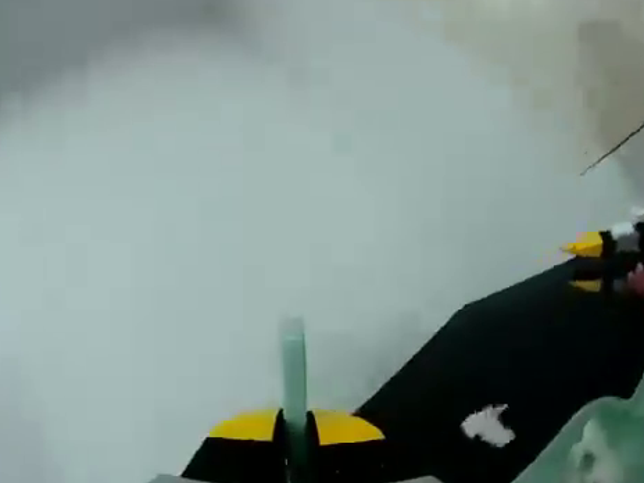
**Question:** Not the pixel distance, the real one: how far is the spot at pixel (x=294, y=211) from the spot at pixel (x=129, y=289)? Use a full sentence.
**Answer:** The actual distance between the spot at pixel (x=294, y=211) and the spot at pixel (x=129, y=289) is close to 0.462 m.

**Question:** Give me the direct distance from the spot at pixel (x=447, y=283) to the spot at pixel (x=508, y=350). Use a full sentence.
**Answer:** The distance separating the spot at pixel (x=447, y=283) and the spot at pixel (x=508, y=350) is roughly 0.464 m.

**Question:** nearer the camera? the spot at pixel (x=294, y=211) or the spot at pixel (x=254, y=43)
Use a full sentence.
**Answer:** From the camera's viewpoint, the closer of the spot at pixel (x=294, y=211) and the spot at pixel (x=254, y=43) is the spot at pixel (x=294, y=211).

**Question:** depth from camera for the spot at pixel (x=374, y=319)
Use a full sentence.
**Answer:** The camera sees the spot at pixel (x=374, y=319) at a depth of 0.724 m.

**Question:** Compare the depth of the spot at pixel (x=447, y=283) and the spot at pixel (x=129, y=289); which is closer to the camera? Use a full sentence.
**Answer:** Of the spot at pixel (x=447, y=283) and the spot at pixel (x=129, y=289), the shallower in depth is the spot at pixel (x=129, y=289).

**Question:** Which is closer to the camera if you compare the spot at pixel (x=293, y=425) and the spot at pixel (x=508, y=350)? Use a full sentence.
**Answer:** Between the spot at pixel (x=293, y=425) and the spot at pixel (x=508, y=350), the one that comes first in depth is the spot at pixel (x=293, y=425).

